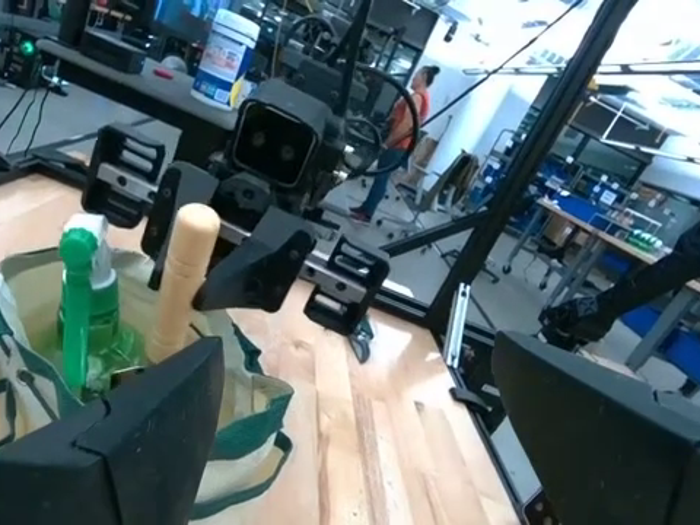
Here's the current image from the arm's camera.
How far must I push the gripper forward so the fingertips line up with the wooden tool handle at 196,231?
The wooden tool handle at 196,231: 0.081 m.
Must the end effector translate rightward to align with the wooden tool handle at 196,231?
No
